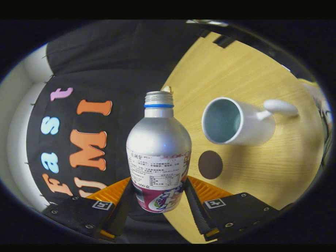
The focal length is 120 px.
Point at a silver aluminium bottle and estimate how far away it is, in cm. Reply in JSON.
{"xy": [159, 146], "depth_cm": 9.2}
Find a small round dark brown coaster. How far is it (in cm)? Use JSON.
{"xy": [210, 165], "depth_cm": 21.5}
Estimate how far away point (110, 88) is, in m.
0.624
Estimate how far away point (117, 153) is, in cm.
67.1
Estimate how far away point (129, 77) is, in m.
0.611
